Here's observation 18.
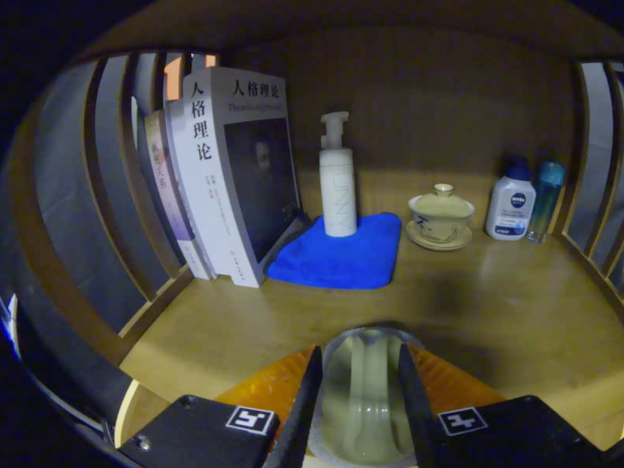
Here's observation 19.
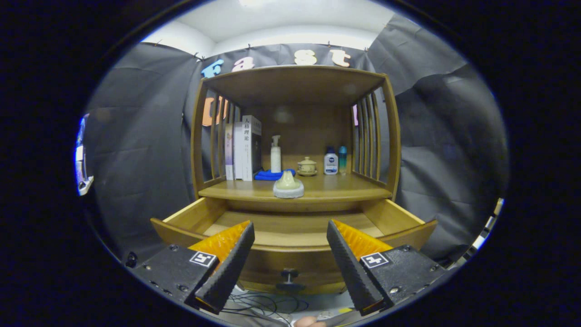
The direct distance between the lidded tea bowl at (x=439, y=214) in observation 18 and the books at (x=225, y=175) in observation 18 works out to 22.7 centimetres.
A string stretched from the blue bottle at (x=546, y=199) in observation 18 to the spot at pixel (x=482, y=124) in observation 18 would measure 14.8 centimetres.
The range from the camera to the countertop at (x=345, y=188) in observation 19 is 39.7 centimetres.
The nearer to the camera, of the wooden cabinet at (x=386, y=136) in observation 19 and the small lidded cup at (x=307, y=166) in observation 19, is the small lidded cup.
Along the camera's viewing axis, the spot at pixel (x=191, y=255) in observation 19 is 5.8 centimetres out.
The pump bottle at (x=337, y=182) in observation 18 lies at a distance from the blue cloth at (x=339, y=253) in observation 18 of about 10.2 centimetres.
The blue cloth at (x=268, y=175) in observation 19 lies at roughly 53.2 centimetres from the camera.
